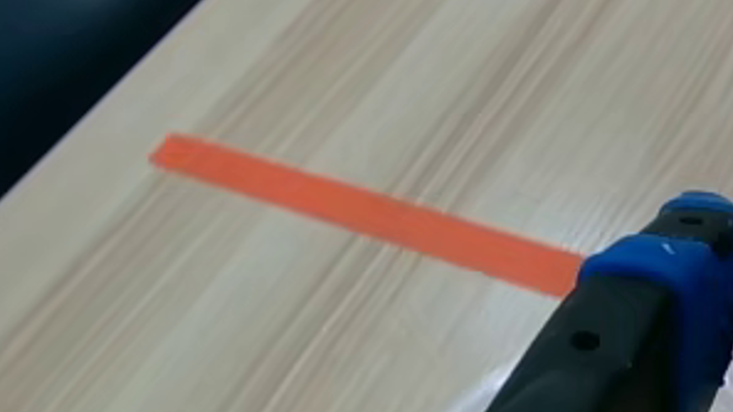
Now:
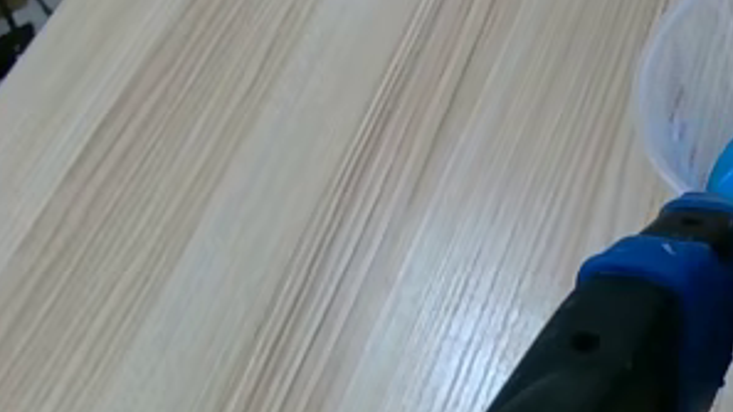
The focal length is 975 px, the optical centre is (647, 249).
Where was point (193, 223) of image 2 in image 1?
[413, 33]
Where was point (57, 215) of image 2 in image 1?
[309, 19]
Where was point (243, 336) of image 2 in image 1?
[441, 110]
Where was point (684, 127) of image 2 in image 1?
out of view
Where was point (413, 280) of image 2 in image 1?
[578, 85]
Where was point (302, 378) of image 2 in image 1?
[482, 141]
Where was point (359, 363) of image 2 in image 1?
[527, 136]
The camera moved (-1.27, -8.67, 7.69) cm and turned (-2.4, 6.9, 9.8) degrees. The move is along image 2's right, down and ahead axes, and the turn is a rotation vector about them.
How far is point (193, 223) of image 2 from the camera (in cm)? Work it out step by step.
Same point in image 1: (413, 33)
Lens distortion: small
Corrected for the turn = (413, 33) rotated by (2.4, -6.9, -9.8) degrees = (243, 36)
Parallax in y = 36 - 223 = -187 px
Pixels from centre = 36 - 249 = -213 px
Depth = (focal length * move down - pixels from centre * move ahead) / parallax = (975 * (-8.67) - (-213) * 7.69) / (-187) = (-8453.25 - (-1637.97)) / (-187) = -6815.28 / (-187) = 36.4 cm
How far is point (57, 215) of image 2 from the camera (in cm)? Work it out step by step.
Same point in image 1: (309, 19)
Lens distortion: small
Corrected for the turn = (309, 19) rotated by (2.4, -6.9, -9.8) degrees = (126, 37)
Parallax in y = 37 - 215 = -178 px
Pixels from centre = 37 - 249 = -212 px
Depth = (focal length * move down - pixels from centre * move ahead) / parallax = (975 * (-8.67) - (-212) * 7.69) / (-178) = (-8453.25 - (-1630.28)) / (-178) = -6822.97 / (-178) = 38.3 cm
